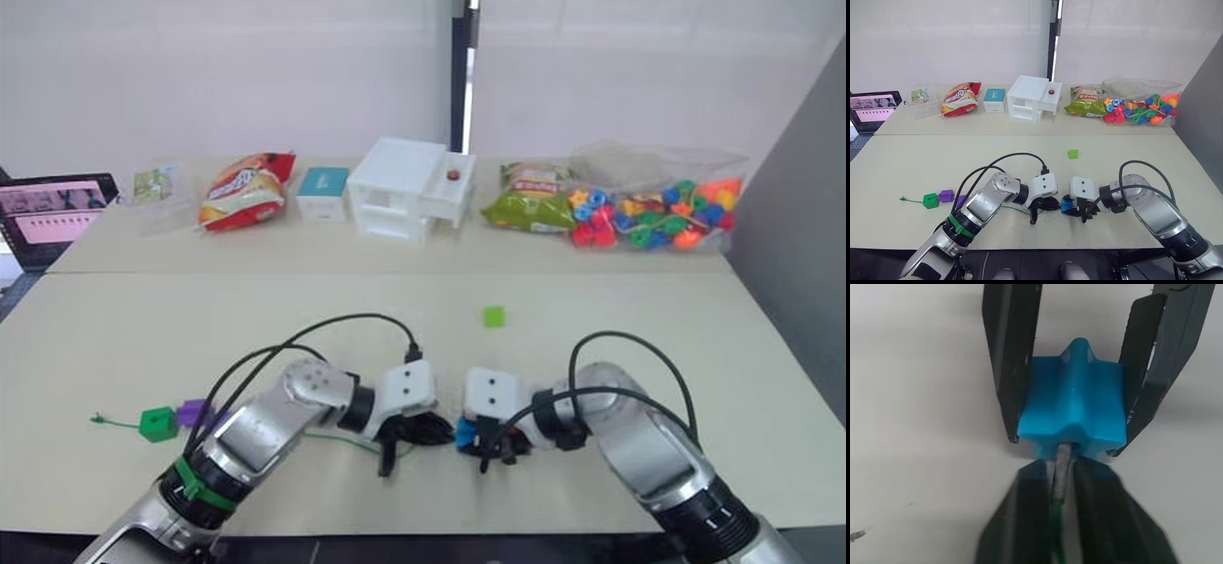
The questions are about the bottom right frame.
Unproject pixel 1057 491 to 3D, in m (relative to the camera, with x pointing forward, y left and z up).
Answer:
(0.086, -0.006, -0.019)

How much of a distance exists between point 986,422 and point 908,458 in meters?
0.029

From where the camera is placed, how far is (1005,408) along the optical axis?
0.089m

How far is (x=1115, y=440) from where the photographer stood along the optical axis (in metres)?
0.085

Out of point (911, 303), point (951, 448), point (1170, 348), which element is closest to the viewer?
point (1170, 348)

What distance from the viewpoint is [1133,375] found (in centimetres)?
8.9

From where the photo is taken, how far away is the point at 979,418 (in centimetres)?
11.0

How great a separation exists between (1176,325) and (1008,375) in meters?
0.046

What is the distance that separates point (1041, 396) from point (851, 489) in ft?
0.218

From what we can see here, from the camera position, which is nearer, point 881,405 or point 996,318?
point 996,318

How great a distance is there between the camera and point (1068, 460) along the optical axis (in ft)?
0.299

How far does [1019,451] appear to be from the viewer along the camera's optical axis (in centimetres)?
10.4

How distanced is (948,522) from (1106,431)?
54 millimetres

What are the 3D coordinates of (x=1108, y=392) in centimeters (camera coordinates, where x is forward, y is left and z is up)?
(9.2, -2.1, 0.9)

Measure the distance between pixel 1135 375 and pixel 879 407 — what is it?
8.9 centimetres

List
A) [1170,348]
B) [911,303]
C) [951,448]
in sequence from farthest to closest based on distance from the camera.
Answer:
[911,303]
[951,448]
[1170,348]

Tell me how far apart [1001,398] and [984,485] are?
1.15 inches

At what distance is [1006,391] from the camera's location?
0.086 metres

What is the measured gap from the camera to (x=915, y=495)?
94mm

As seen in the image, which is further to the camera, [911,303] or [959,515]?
[911,303]

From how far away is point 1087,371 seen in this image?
0.295 ft

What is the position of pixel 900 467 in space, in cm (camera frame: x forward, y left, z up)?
(9.9, 4.5, -1.4)

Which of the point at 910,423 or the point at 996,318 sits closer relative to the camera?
the point at 996,318
